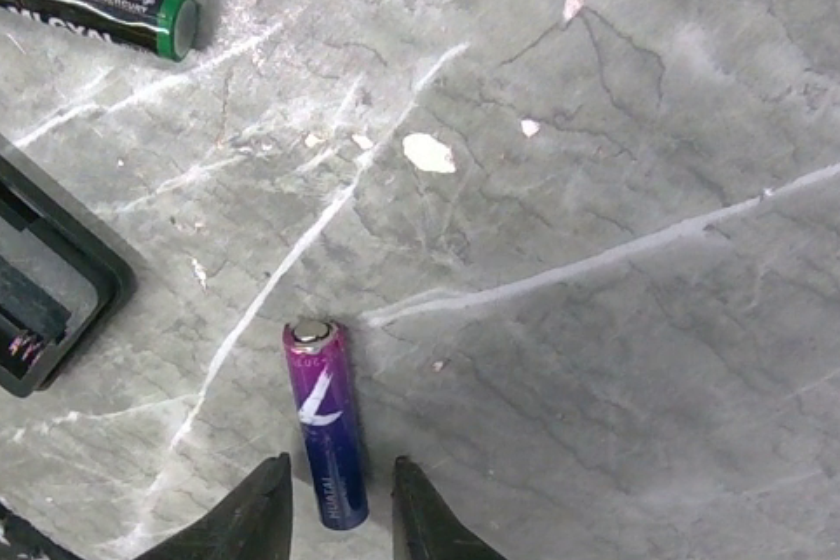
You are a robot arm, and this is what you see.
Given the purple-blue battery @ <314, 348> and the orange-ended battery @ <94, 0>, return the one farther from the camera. I think the purple-blue battery.
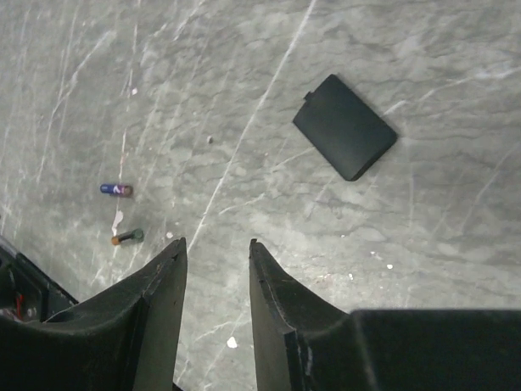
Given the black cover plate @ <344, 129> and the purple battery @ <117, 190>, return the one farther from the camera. I think the purple battery.
